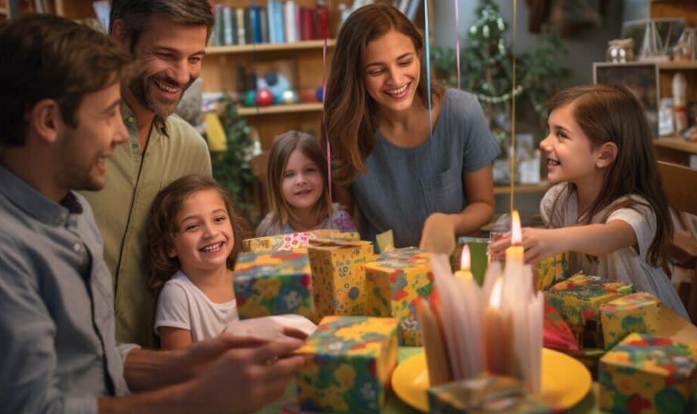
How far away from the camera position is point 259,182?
15.5ft

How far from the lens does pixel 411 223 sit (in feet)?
7.74

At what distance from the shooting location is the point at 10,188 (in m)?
1.17

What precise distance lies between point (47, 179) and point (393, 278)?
629mm

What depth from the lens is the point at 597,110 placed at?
2017mm

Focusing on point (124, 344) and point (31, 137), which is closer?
point (31, 137)

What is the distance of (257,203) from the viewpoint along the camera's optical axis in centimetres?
485

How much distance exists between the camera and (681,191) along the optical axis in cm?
221

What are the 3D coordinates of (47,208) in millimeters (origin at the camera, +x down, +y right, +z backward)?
(1, -495, -1201)

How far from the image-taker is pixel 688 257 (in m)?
3.02

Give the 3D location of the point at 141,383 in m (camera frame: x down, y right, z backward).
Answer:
(0.33, -0.39, -1.38)

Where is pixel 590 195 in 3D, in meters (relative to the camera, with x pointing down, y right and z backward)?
(-0.03, 0.71, -2.08)

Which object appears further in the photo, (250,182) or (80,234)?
(250,182)

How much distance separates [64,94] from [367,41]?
1.12 metres

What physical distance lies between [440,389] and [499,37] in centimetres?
422

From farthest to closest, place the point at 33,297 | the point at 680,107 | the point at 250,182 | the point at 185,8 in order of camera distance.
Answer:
1. the point at 250,182
2. the point at 680,107
3. the point at 185,8
4. the point at 33,297

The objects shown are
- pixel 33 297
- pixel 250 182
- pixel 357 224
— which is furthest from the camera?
pixel 250 182

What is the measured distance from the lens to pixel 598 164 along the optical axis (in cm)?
202

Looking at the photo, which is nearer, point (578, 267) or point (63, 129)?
point (63, 129)

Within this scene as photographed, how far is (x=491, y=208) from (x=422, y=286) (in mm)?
1041

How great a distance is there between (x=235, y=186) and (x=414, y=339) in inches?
136

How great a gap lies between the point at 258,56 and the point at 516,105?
189cm

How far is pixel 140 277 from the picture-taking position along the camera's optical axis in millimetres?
1822
